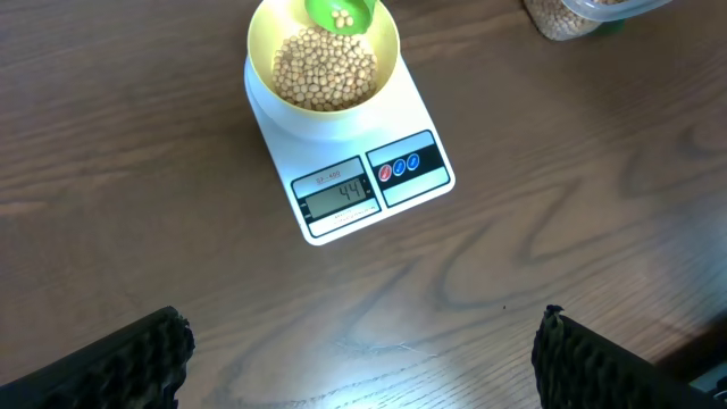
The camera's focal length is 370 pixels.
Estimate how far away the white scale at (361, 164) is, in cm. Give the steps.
True span ≈ 15.0 cm
Edges: (271, 157), (420, 98)
Span in the image = √((420 - 271)² + (157 - 98)²) = 160 px
Depth = focal length · true span / span in the image = 370 · 15.0 / 160 = 34.7 cm
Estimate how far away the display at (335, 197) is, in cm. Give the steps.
True span ≈ 5.0 cm
Edges: (309, 208), (361, 188)
Span in the image = √((361 - 309)² + (208 - 188)²) = 56 px
Depth = focal length · true span / span in the image = 370 · 5.0 / 56 = 33.0 cm
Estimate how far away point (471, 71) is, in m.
0.39
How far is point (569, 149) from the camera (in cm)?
38.6
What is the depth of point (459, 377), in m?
0.33
